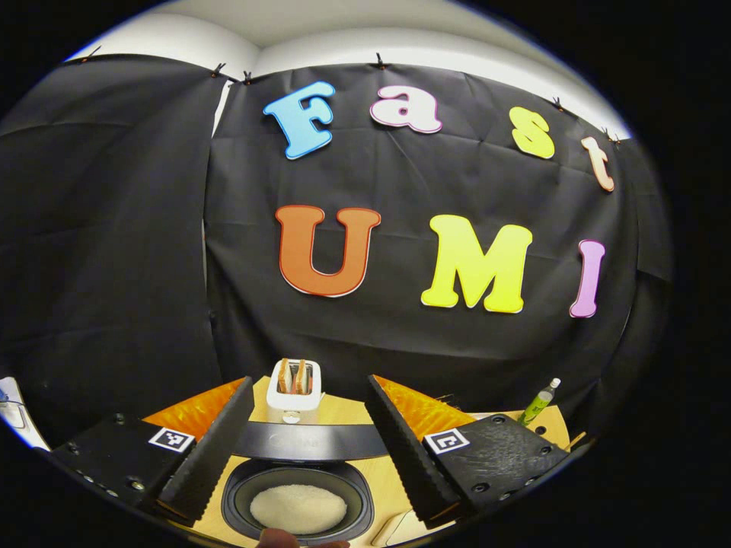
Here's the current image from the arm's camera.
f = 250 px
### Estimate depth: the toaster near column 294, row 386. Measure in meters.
0.489

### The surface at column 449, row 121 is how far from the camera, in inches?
22.4

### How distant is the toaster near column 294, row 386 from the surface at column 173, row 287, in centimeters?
51.4

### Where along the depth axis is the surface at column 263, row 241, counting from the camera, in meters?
0.684

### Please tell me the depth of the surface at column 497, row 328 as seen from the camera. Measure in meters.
0.652

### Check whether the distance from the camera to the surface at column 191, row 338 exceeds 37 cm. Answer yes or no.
yes

